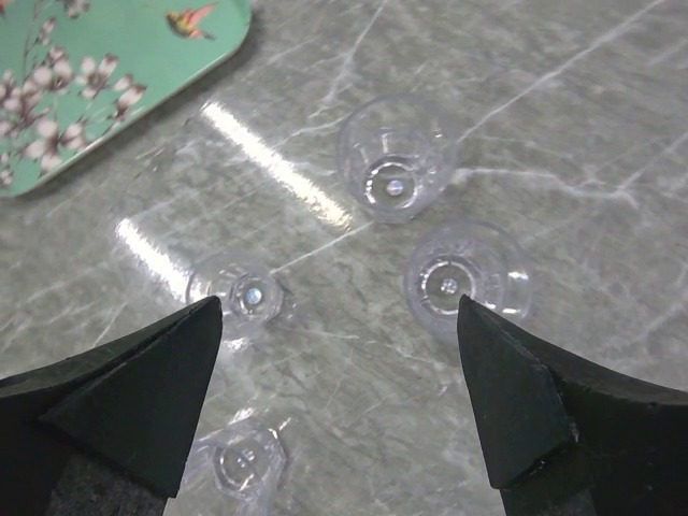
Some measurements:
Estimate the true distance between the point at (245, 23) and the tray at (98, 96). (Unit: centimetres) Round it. 16
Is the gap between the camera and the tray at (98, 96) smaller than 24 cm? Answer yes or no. no
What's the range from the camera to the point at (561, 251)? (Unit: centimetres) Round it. 36
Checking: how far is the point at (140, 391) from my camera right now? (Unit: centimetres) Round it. 9
